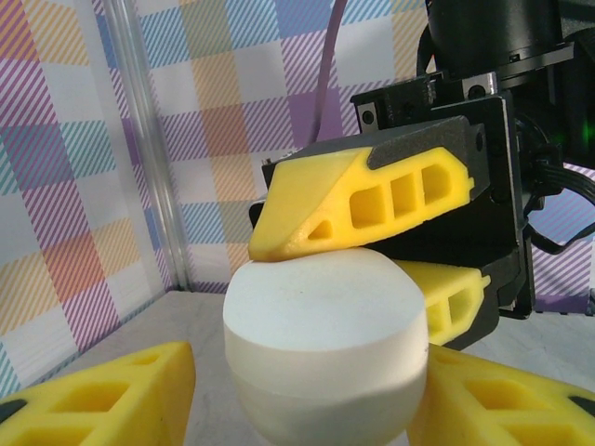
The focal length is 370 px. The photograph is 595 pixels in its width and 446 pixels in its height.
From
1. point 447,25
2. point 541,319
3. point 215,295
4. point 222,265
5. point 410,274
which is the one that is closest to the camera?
point 410,274

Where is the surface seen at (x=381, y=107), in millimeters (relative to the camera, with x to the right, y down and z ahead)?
(37, -49, 151)

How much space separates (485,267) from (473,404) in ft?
0.211

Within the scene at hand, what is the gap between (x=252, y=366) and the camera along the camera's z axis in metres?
0.062

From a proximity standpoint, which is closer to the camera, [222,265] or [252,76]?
[252,76]

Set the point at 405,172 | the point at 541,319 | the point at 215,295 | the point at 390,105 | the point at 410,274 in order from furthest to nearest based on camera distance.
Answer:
1. the point at 215,295
2. the point at 541,319
3. the point at 390,105
4. the point at 410,274
5. the point at 405,172

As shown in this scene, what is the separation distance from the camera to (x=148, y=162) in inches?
28.11

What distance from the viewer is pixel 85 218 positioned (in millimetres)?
599

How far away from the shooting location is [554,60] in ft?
0.548

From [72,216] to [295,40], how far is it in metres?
0.454

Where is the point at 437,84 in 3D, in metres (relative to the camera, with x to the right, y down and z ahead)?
(0.054, -0.052, 0.134)

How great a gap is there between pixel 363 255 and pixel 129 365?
0.058 metres

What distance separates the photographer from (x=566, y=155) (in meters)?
0.189

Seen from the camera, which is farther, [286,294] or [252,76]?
[252,76]

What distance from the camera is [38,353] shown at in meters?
0.519

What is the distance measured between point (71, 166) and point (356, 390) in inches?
25.41

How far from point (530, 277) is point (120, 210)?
66.8 cm

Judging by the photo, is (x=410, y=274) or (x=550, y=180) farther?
(x=550, y=180)

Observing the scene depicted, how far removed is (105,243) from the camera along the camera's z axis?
63.6 centimetres

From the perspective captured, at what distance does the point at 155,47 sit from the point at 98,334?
1.712 ft

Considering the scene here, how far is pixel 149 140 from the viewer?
701 mm

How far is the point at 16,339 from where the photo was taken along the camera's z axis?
49.2 cm

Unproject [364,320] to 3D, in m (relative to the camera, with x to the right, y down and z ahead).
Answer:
(0.013, 0.017, 0.063)
